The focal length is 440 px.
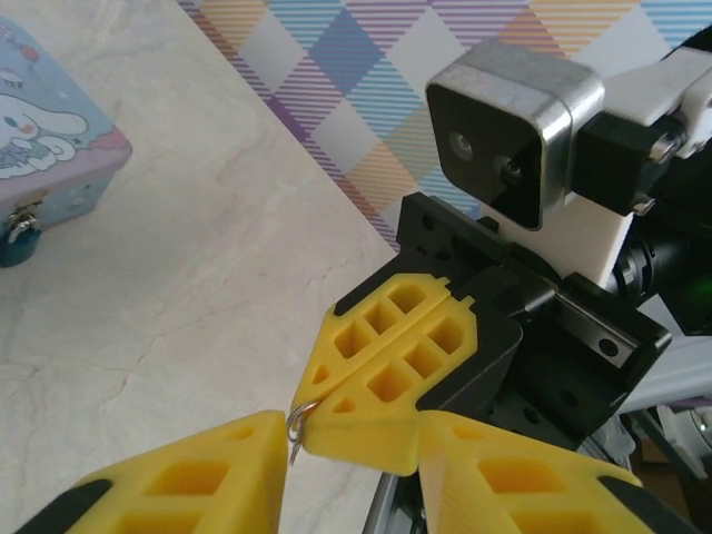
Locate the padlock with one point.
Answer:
(16, 239)

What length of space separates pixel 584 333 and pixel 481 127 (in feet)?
0.245

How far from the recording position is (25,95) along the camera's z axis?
0.948 feet

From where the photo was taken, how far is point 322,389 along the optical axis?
131mm

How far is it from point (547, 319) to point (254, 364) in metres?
0.302

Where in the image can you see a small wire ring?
(298, 426)

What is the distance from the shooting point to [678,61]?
114mm

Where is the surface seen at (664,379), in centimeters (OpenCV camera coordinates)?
(27.9, 9.9, 38.3)

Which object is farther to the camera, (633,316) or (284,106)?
(284,106)

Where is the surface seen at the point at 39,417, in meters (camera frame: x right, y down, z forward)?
(-0.192, 0.092, 0.267)

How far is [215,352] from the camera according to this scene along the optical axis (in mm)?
377

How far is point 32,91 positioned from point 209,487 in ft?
1.093

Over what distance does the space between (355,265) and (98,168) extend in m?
0.352

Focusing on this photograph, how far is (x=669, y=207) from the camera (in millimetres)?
166

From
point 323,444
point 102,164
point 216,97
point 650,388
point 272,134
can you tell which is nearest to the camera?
point 323,444

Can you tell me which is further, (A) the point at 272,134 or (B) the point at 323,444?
(A) the point at 272,134

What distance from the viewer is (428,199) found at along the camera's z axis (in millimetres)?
178

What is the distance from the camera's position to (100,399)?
29.6 centimetres

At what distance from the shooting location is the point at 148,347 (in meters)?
0.339
